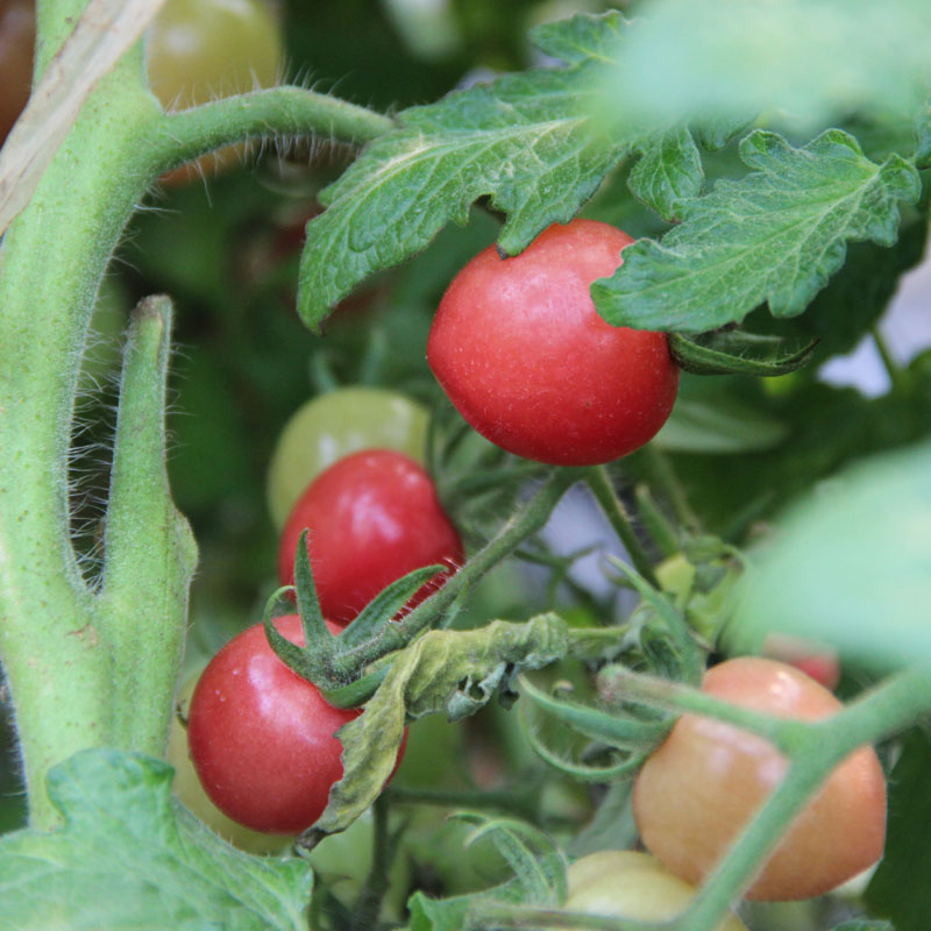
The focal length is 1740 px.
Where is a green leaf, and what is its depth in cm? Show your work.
Pixel: (466, 168)
Edges: (300, 272), (622, 21)
Size in pixels = sqrt((622 - 300)^2 + (272 - 21)^2) = 408 px
Physical size ≈ 4.8 cm
Depth = focal length * physical size / size in pixels = 1740 * 4.8 / 408 = 20.5 cm
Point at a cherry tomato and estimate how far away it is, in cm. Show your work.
Pixel: (743, 780)
Edges: (661, 747), (882, 843)
Size in pixels = sqrt((882 - 661)^2 + (843 - 747)^2) = 241 px
Physical size ≈ 2.6 cm
Depth = focal length * physical size / size in pixels = 1740 * 2.6 / 241 = 18.8 cm
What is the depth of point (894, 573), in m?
0.129
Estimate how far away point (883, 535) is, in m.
0.132
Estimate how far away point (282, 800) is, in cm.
20.0
